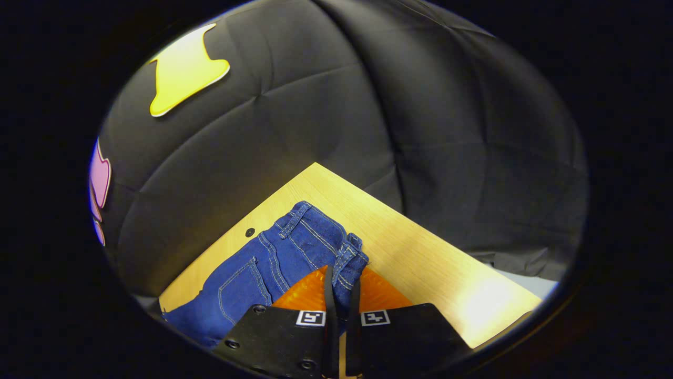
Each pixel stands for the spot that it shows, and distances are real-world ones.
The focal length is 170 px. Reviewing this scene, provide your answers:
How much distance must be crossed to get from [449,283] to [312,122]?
44.4cm

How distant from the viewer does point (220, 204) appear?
0.337 meters

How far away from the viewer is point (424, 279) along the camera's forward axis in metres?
0.150

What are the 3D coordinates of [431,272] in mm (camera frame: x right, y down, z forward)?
(108, 103, 153)

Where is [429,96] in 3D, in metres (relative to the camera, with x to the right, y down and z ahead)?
(0.229, -0.273, 0.306)

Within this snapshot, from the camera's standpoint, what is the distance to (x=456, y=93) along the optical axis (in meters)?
0.254

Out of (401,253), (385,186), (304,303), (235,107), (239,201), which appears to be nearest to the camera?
(304,303)

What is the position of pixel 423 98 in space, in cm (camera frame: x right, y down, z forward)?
(21.7, -27.3, 32.0)

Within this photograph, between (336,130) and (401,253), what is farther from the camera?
(336,130)

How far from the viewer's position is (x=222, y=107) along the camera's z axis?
241 mm

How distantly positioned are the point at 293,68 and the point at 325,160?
301 millimetres

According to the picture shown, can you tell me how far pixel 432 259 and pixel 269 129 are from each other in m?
0.402

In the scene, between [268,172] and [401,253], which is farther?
[268,172]

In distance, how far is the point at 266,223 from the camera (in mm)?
341

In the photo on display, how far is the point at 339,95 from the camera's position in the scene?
0.383 meters

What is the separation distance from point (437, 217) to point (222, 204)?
2.208 feet

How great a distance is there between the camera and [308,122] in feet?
1.236

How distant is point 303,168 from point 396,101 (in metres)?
0.331

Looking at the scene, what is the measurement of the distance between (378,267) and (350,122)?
16.56 inches

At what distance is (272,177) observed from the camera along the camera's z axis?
39.5cm

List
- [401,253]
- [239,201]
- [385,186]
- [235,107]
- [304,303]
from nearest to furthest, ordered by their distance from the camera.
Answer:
[304,303]
[401,253]
[235,107]
[239,201]
[385,186]

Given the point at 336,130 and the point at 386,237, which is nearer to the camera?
the point at 386,237

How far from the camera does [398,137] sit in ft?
1.500
